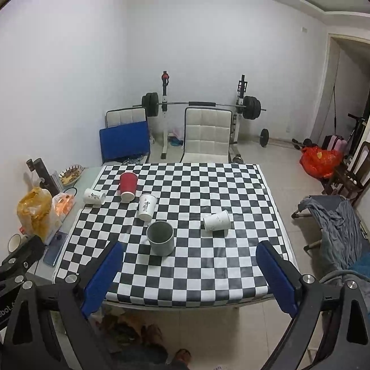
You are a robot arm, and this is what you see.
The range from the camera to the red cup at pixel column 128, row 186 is 0.749 m.
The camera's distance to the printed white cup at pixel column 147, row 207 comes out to 0.668 m.
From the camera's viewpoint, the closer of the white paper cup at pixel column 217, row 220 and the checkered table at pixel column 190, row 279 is the checkered table.
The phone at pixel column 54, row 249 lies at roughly 0.553 m from the camera.
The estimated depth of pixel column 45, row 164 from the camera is 0.767 m.
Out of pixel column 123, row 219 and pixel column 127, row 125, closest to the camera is pixel column 123, row 219.
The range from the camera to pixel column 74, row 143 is 1.069 m.
